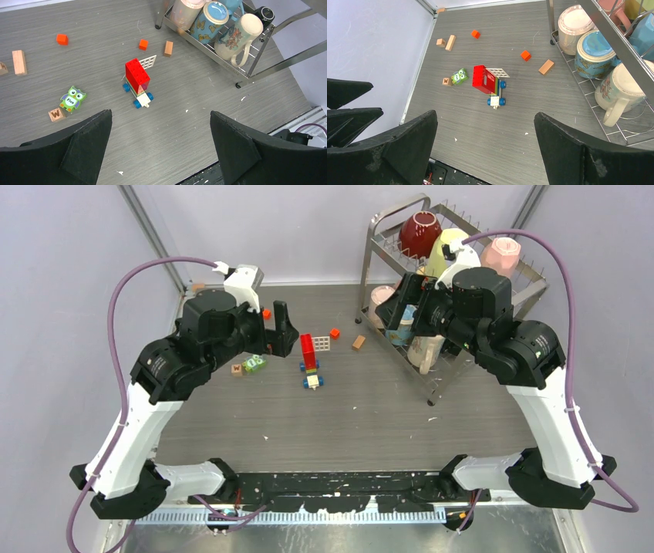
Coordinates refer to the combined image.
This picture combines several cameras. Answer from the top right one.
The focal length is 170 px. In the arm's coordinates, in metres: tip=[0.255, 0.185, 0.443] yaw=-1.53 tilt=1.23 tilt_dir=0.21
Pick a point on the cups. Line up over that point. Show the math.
Cups: at (616, 90)
Going straight down, the gripper lands at: (544, 139)
Offset right in the picture ≈ 0.165 m
Offset up in the picture ≈ 0.079 m
Picture right, in the arm's axes = (cos(yaw), sin(yaw)) = (cos(-1.53), sin(-1.53)) = (0.041, -0.999)
Picture up, in the arm's axes = (-sin(yaw), cos(yaw)) = (0.999, 0.041)
Move = offset right × picture right + offset up × picture up = 0.165 × (0.041, -0.999) + 0.079 × (0.999, 0.041) = (0.086, -0.162) m
New position = tip + move = (0.255, 0.185) + (0.086, -0.162) = (0.341, 0.023) m
Length of the move = √(0.086² + (-0.162)²) = 0.183 m
Lined up to begin with (within 0.02 m)? 0.183 ≥ 0.02, so no
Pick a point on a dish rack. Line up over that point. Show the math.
Dish rack: at (621, 41)
Going straight down, the gripper lands at: (544, 139)
Offset right in the picture ≈ 0.131 m
Offset up in the picture ≈ 0.080 m
Picture right, in the arm's axes = (cos(yaw), sin(yaw)) = (cos(-1.53), sin(-1.53)) = (0.041, -0.999)
Picture up, in the arm's axes = (-sin(yaw), cos(yaw)) = (0.999, 0.041)
Move = offset right × picture right + offset up × picture up = 0.131 × (0.041, -0.999) + 0.080 × (0.999, 0.041) = (0.085, -0.128) m
New position = tip + move = (0.255, 0.185) + (0.085, -0.128) = (0.340, 0.057) m
Length of the move = √(0.085² + (-0.128)²) = 0.154 m
Lined up to begin with (within 0.02 m)? 0.154 ≥ 0.02, so no
